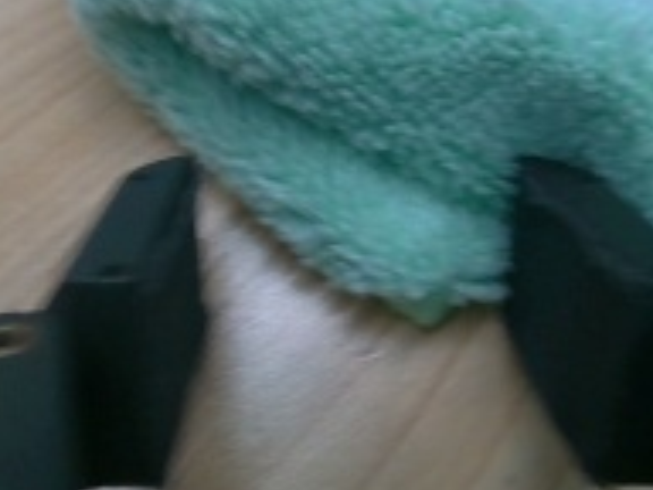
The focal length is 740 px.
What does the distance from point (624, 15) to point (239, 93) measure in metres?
0.05

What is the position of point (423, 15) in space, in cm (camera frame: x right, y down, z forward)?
(1.2, -2.9, 9.3)

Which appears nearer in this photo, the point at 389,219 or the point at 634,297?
the point at 634,297

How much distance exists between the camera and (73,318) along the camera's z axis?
0.07 meters

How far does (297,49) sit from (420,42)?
0.02 meters

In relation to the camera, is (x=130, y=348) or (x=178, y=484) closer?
(x=130, y=348)

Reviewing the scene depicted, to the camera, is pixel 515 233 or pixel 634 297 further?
pixel 515 233

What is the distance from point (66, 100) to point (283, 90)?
0.04 metres

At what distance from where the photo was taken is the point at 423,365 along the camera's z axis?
10.7cm

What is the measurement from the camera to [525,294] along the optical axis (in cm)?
9.1

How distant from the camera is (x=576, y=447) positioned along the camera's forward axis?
0.270ft

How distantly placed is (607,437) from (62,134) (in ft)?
0.30

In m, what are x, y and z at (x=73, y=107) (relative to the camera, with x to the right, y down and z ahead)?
(-0.042, -0.023, 0.121)

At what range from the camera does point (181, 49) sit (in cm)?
10.4

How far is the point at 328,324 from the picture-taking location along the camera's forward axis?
0.11 metres

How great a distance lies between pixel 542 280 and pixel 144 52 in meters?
0.06

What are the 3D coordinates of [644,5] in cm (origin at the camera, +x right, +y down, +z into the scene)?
(4.3, -3.2, 9.9)

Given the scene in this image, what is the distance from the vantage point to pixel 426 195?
0.10m

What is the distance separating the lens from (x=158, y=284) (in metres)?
0.08

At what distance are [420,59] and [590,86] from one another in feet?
0.07

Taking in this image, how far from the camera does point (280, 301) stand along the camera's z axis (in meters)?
0.11
